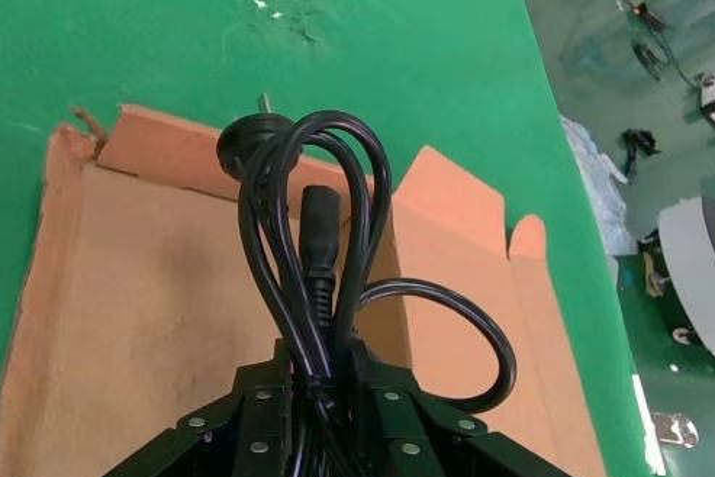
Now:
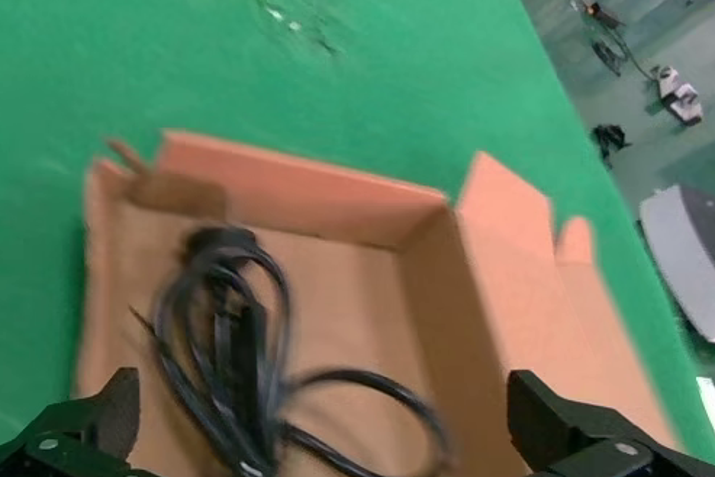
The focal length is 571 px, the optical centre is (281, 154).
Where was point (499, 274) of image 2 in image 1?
[428, 258]
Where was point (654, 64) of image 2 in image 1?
[699, 71]
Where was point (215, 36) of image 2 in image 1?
[197, 21]
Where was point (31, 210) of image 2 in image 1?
[5, 164]
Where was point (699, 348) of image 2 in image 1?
[704, 362]
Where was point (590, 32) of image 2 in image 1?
[634, 34]
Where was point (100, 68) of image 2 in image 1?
[83, 44]
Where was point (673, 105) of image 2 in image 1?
[714, 115]
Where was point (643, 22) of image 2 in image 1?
[695, 27]
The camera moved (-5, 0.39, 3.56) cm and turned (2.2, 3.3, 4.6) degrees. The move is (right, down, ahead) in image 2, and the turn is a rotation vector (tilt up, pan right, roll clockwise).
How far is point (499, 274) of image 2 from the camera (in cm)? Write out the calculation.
Match in image 1: (428, 258)
Lens distortion: small
Without the rotation = (428, 258) rotated by (-2.2, -3.3, -4.6) degrees = (403, 268)
Shift in x = 403 - 499 = -96 px
Pixels from centre = 403 - 281 = 122 px
Depth = (focal length · move right - pixels from centre · move ahead) / shift = (571 · (-5) - 122 · 3.56) / (-96) = (-2855 - 434.32) / (-96) = -3289.32 / (-96) = 34.3 cm
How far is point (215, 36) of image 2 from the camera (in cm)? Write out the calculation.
Match in image 1: (197, 21)
Lens distortion: small
Without the rotation = (197, 21) rotated by (-2.2, -3.3, -4.6) degrees = (154, 51)
Shift in x = 154 - 215 = -61 px
Pixels from centre = 154 - 281 = -127 px
Depth = (focal length · move right - pixels from centre · move ahead) / shift = (571 · (-5) - (-127) · 3.56) / (-61) = (-2855 - (-452.12)) / (-61) = -2402.88 / (-61) = 39.4 cm
